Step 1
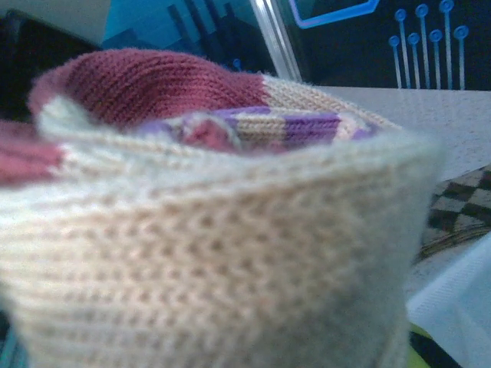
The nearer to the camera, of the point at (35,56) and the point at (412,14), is the point at (35,56).
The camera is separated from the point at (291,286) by 4.6cm.
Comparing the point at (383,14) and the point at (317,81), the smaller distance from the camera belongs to the point at (383,14).
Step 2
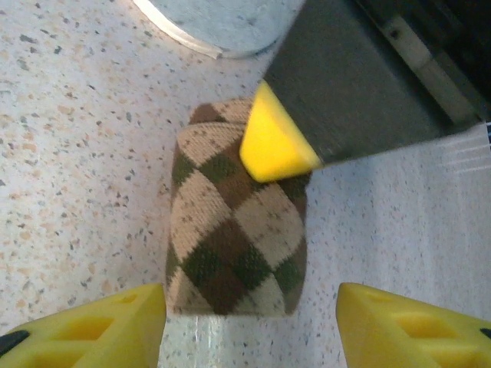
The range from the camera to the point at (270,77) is 9.7cm.
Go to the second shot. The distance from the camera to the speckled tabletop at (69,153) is 12.4cm.
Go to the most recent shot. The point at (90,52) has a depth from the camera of 13.5cm.
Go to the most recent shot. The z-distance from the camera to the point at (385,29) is 8.2cm.
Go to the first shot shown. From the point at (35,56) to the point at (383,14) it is 57.1cm.
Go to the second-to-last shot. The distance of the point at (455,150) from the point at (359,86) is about 32.9cm.
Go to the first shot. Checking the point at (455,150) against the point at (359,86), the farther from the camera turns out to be the point at (359,86).
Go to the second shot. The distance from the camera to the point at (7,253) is 10.7cm.
